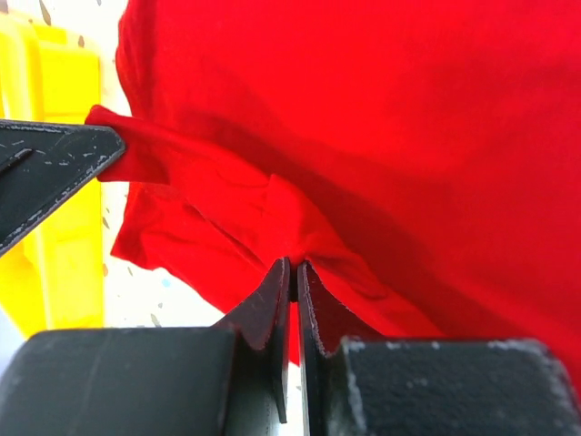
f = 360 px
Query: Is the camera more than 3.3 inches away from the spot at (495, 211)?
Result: Yes.
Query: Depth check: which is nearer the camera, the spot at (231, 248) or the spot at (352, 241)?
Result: The spot at (352, 241) is closer.
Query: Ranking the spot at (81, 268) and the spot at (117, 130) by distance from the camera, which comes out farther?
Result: I think the spot at (81, 268).
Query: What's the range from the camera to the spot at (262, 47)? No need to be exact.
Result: Depth: 8 inches.
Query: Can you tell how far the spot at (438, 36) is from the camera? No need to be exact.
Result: Approximately 6 inches.
